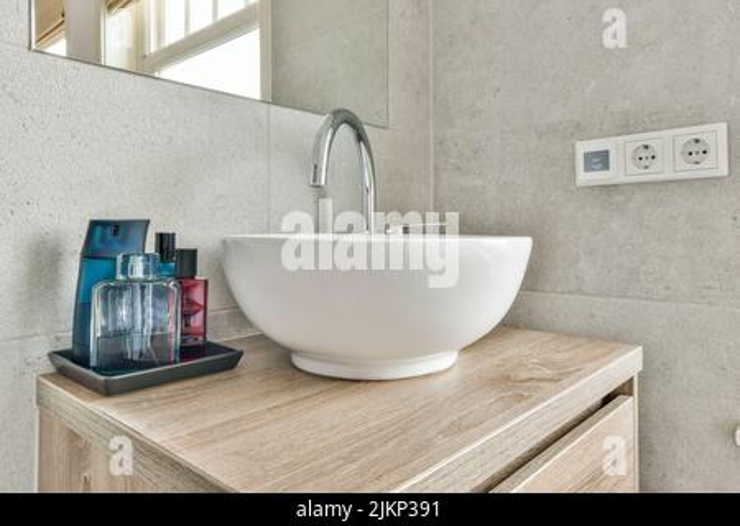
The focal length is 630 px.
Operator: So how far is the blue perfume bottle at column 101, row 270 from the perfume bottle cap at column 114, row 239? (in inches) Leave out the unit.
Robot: 1.5
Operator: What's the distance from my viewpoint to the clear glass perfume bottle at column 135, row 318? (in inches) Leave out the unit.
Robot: 27.6
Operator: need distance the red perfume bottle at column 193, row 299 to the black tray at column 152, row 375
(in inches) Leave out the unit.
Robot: 5.0
